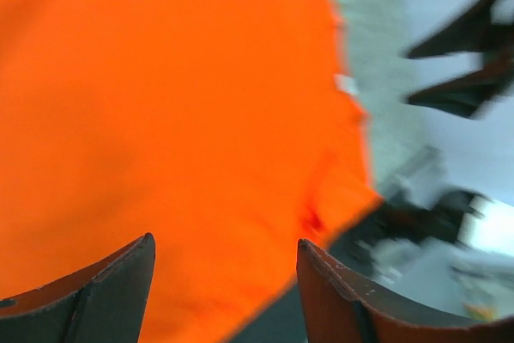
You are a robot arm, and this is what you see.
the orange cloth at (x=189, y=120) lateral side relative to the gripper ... left
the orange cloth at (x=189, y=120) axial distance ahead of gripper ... 0.208m
